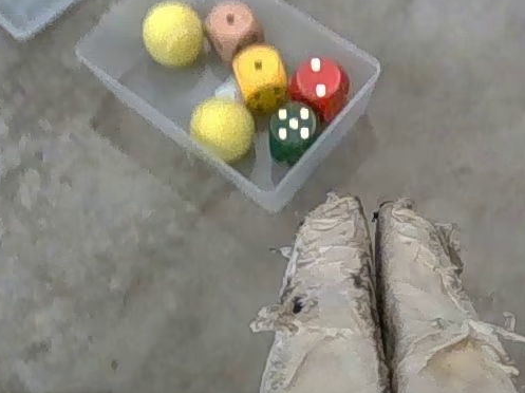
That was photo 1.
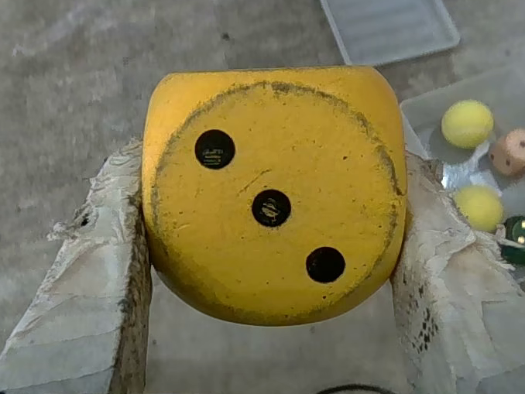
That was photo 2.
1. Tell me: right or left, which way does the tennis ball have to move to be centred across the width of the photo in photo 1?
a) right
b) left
a)
